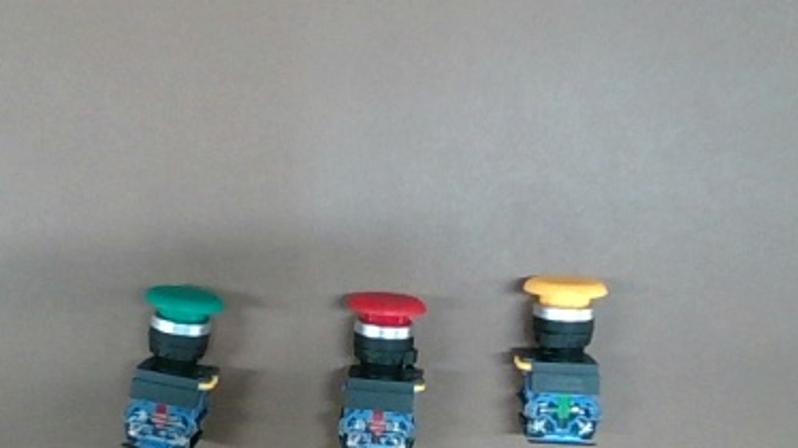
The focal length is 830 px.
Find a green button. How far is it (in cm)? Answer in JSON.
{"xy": [186, 306], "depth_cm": 39.0}
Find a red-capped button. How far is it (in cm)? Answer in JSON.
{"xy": [376, 310], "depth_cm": 38.9}
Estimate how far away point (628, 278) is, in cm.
41.2
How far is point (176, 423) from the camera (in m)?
0.391
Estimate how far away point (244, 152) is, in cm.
41.6
